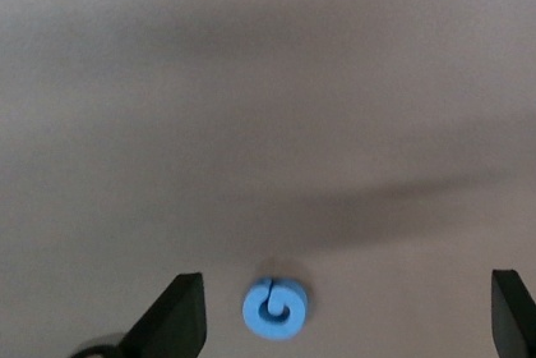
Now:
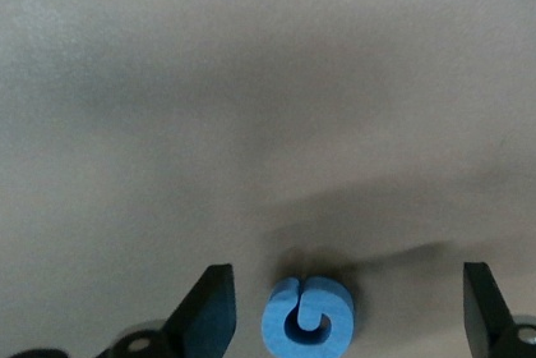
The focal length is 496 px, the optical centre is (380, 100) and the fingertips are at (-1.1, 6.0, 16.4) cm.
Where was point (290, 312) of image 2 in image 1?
[262, 301]
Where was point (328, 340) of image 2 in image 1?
[289, 322]
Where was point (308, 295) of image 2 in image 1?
[277, 292]
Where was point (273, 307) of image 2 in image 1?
[252, 297]
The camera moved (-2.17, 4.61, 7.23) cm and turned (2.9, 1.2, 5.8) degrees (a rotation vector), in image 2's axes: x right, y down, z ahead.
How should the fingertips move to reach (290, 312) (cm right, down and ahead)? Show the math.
In image 1: (262, 301)
Lens distortion: small
Without the rotation = (262, 301) rotated by (-2.9, -1.2, -5.8) degrees = (271, 344)
Disparity in y = 344 − 312 = 32 px
Pixels from centre = 344 − 100 = 244 px
Depth = (focal length × move down − pixels from centre × move ahead) ÷ disparity = (496 × 4.61 − 244 × 7.23) ÷ 32 = (2286.56 − 1764.12) ÷ 32 = 522.44 ÷ 32 = 16.3 cm
Right of the camera = (x − centre x) × depth ÷ focal length = (290 − 380) × 16.3 ÷ 496 = -3.0 cm
Down from the camera = (y − centre y) × depth ÷ focal length = (312 − 100) × 16.3 ÷ 496 = 7.0 cm
From the fingertips = (right, down, depth) − fingertips = (-3.0, 7.0, 16.3) − (-1.1, 6.0, 16.4) = (-1.9, 1.0, -0.1) cm
If I closed now, would that point be between the fingertips? maybe
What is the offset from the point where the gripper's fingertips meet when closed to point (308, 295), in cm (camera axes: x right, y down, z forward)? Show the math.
In image 1: (277, 292)
Lens distortion: small
Without the rotation = (277, 292) rotated by (-2.9, -1.2, -5.8) degrees = (286, 333)
Disparity in y = 333 − 295 = 38 px
Pixels from centre = 333 − 100 = 233 px
Depth = (focal length × move down − pixels from centre × move ahead) ÷ disparity = (496 × 4.61 − 233 × 7.23) ÷ 38 = (2286.56 − 1684.59) ÷ 38 = 601.97 ÷ 38 = 15.8 cm
Right of the camera = (x − centre x) × depth ÷ focal length = (308 − 380) × 15.8 ÷ 496 = -2.3 cm
Down from the camera = (y − centre y) × depth ÷ focal length = (295 − 100) × 15.8 ÷ 496 = 6.2 cm
From the fingertips = (right, down, depth) − fingertips = (-2.3, 6.2, 15.8) − (-1.1, 6.0, 16.4) = (-1.2, 0.2, -0.6) cm
If I closed now, would that point be between the fingertips? yes
